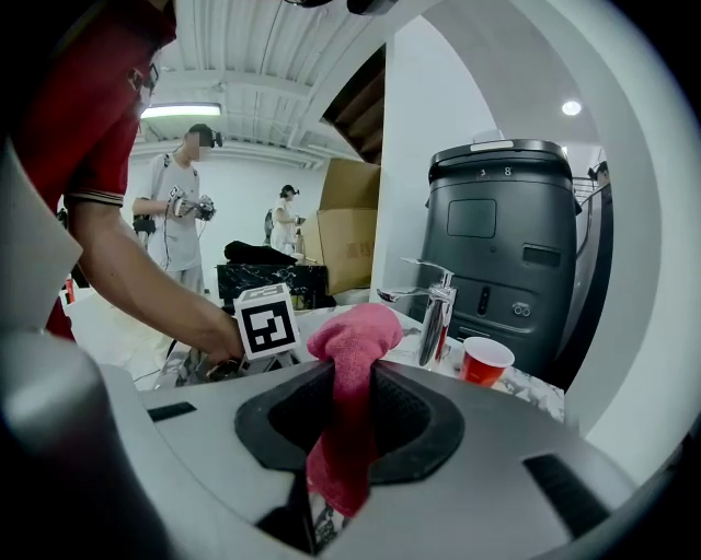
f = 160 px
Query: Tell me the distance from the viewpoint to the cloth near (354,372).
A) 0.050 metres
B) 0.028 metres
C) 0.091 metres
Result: C) 0.091 metres
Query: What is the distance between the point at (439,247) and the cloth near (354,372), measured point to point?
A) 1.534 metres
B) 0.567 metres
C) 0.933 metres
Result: B) 0.567 metres
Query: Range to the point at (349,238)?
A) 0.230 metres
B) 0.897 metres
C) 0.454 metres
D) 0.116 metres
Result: B) 0.897 metres
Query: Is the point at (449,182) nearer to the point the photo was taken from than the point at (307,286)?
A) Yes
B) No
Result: A) Yes
